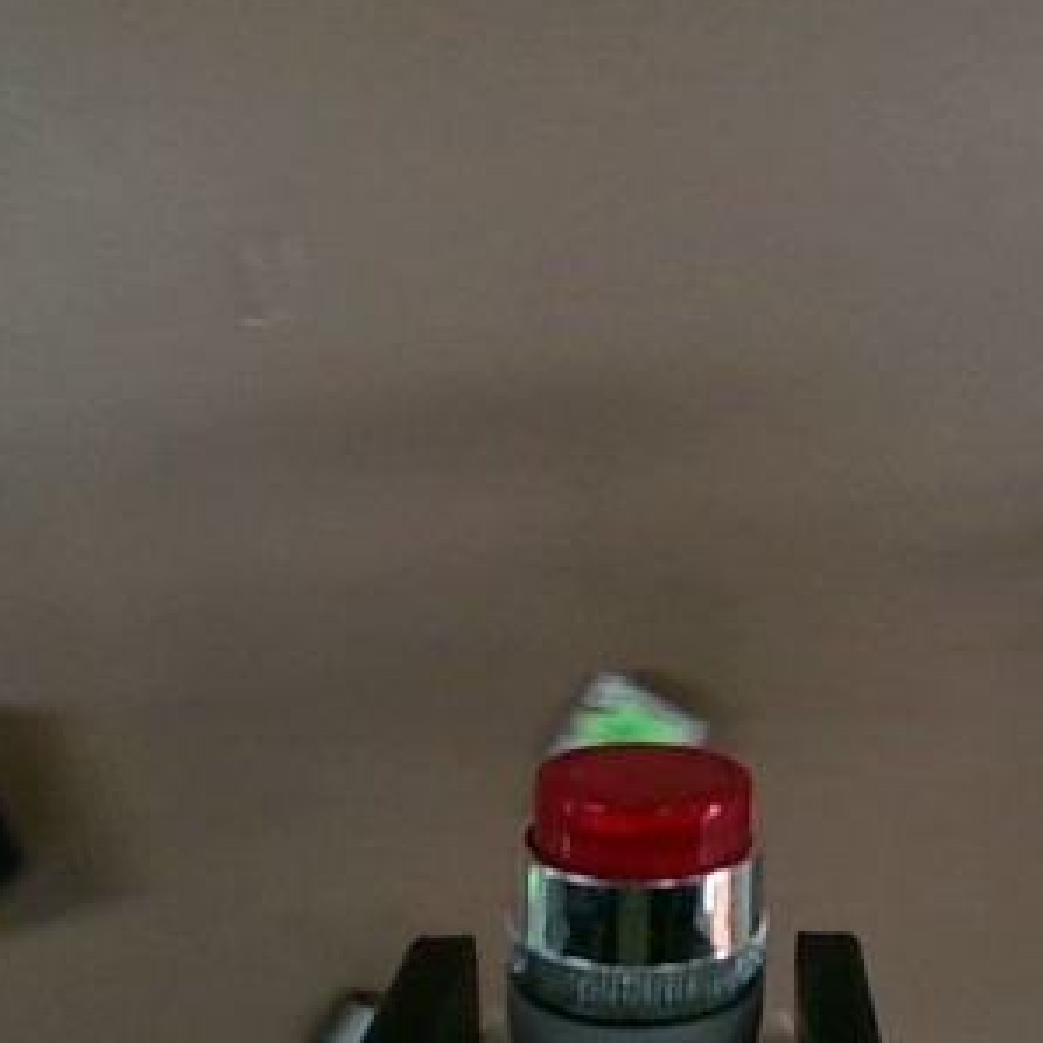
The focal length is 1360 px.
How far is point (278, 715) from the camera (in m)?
0.50
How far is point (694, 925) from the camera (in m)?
0.14
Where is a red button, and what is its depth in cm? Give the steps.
Location: (628, 813)
Edges: (537, 813), (750, 813)
Span in pixels = 750 − 537 = 213 px
Physical span ≈ 2.2 cm
Depth = focal length × physical span / span in pixels = 1360 × 2.2 / 213 = 14.0 cm
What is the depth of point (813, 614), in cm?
47.8
